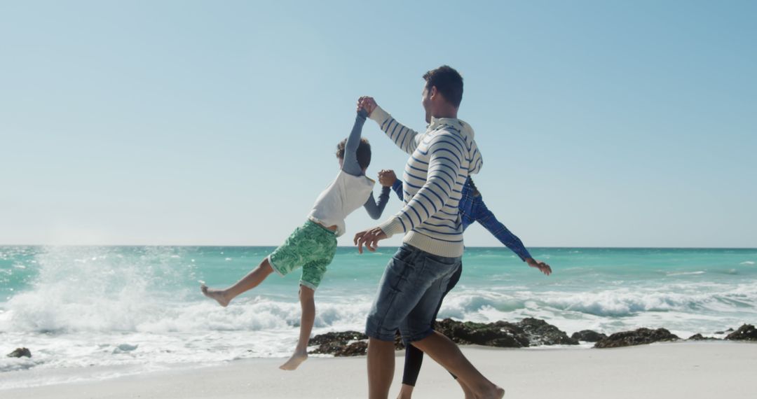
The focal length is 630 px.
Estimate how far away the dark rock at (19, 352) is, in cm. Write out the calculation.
Endpoints: (7, 354), (31, 354)
Real size ≈ 28.5 cm
Size in the image = 31 - 7 = 24 px
Distance from the camera = focal length × real size / size in the image = 630 × 28.5 / 24 = 748.1 cm
